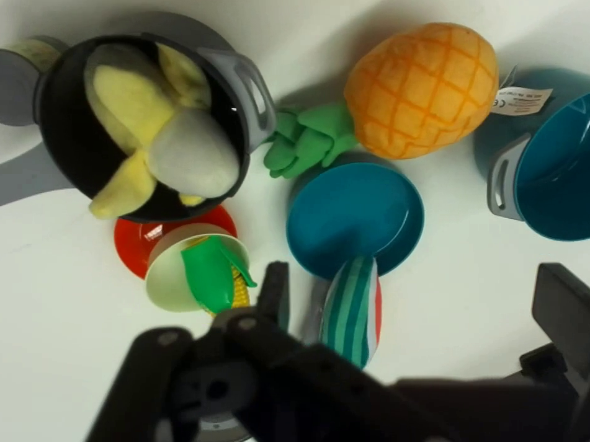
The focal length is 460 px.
Prompt: How far away from the viewer does the yellow banana plush toy at (133, 106) sit?
Response: 0.255 m

Prompt: I'd like to know the width of the orange pineapple plush toy at (425, 92).
Response: 0.093 m

Prompt: Let me check the distance from the yellow banana plush toy at (133, 106) to the black pot at (66, 144).
Response: 0.050 m

